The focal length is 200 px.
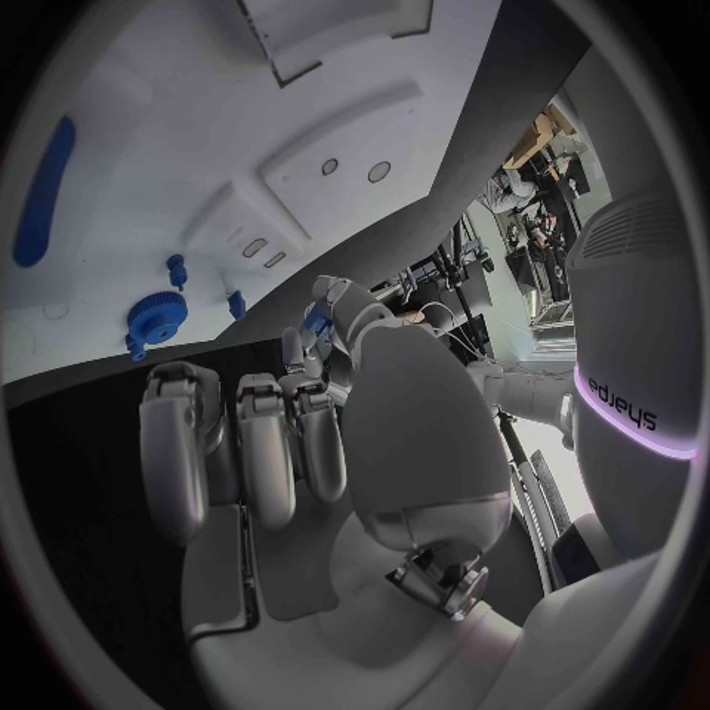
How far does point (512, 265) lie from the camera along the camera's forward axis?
2.663m

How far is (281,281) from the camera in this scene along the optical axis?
10.82 inches

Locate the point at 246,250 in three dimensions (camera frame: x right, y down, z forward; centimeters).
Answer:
(-9.3, -7.4, 15.4)

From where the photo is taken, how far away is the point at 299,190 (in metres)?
0.126

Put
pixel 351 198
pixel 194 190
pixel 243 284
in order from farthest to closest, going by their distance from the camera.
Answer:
pixel 243 284 > pixel 351 198 > pixel 194 190

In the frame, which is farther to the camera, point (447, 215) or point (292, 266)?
point (447, 215)

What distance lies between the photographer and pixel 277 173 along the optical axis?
0.102 meters

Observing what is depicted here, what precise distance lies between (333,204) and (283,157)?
0.252ft

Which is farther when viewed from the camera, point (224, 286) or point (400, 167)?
point (224, 286)

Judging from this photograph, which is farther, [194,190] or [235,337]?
[235,337]

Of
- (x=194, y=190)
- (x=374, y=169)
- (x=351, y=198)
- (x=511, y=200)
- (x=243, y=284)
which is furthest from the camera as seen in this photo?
(x=511, y=200)

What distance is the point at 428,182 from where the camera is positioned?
0.671 feet

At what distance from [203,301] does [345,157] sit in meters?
0.188

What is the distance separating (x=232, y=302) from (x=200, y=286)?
0.056m

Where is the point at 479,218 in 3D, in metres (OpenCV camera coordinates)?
(2.266, -1.898, 2.720)

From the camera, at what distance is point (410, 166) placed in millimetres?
155

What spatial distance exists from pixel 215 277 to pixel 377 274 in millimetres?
475

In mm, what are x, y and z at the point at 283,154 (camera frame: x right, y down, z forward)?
(-41, -98, 94)

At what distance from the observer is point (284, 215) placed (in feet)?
0.483

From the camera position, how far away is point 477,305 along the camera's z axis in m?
1.449

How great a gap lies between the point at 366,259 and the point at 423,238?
0.179 metres

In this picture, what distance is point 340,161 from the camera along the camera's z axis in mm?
118

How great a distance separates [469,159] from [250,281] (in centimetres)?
31.2
